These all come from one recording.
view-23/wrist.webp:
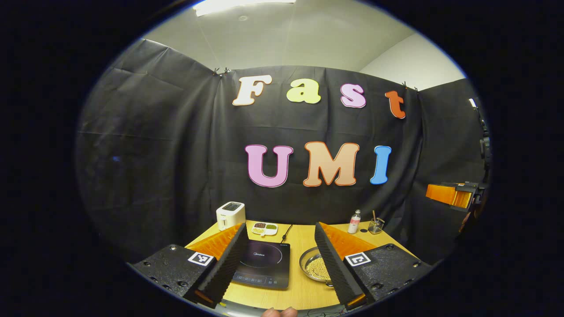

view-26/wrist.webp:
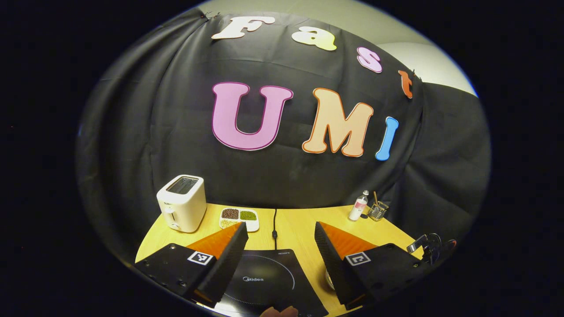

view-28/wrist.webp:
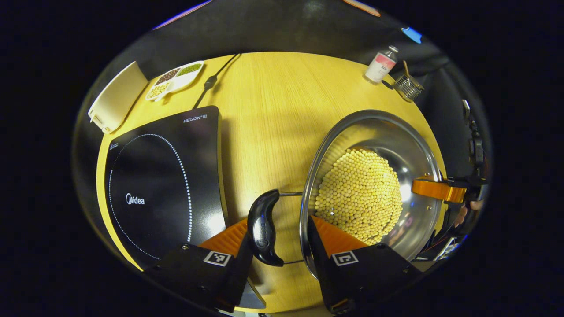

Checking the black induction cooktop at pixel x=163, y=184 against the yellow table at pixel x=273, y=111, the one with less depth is the black induction cooktop.
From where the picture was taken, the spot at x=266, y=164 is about 175 mm away.
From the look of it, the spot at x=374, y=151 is 189 mm from the camera.
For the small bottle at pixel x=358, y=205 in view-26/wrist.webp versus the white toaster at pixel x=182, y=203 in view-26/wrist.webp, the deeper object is the small bottle.
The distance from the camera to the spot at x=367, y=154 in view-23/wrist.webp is 798 mm.
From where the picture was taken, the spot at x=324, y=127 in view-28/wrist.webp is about 203 mm away.
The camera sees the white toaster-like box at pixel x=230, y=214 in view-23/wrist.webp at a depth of 664 mm.
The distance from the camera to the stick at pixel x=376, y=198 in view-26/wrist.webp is 643 mm.
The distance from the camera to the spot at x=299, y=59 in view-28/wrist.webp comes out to 271 mm.
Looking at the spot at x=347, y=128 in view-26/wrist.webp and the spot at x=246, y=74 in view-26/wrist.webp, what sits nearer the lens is the spot at x=246, y=74 in view-26/wrist.webp.
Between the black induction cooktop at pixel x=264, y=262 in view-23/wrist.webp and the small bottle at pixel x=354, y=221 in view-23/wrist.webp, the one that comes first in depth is the black induction cooktop.
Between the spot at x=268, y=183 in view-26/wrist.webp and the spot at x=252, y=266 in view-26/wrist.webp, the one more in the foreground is the spot at x=252, y=266 in view-26/wrist.webp.
